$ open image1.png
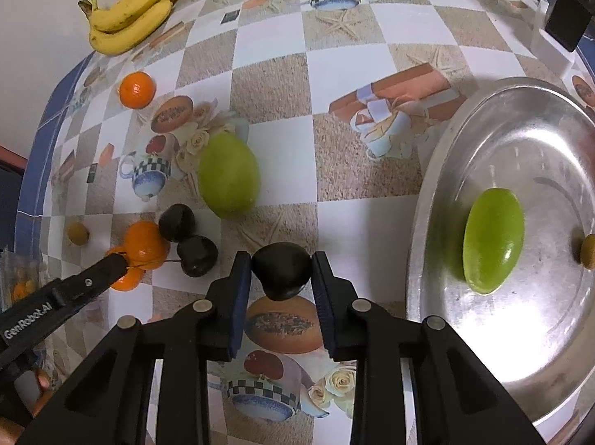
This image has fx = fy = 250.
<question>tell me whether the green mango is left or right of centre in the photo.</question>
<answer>right</answer>
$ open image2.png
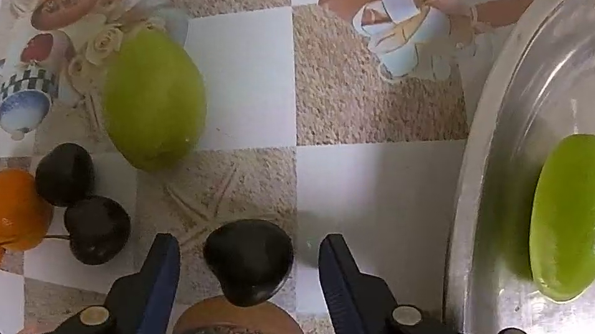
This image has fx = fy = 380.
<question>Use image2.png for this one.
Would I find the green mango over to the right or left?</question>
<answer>left</answer>
